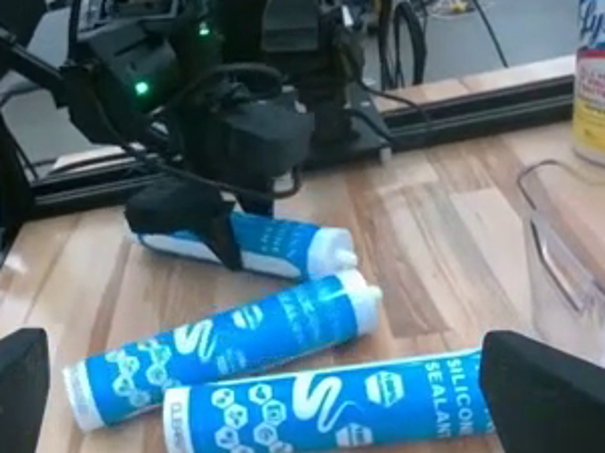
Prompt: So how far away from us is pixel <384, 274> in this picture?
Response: 53.2 cm

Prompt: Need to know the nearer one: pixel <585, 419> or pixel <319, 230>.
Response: Pixel <585, 419>

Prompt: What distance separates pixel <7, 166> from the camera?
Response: 67.3 cm

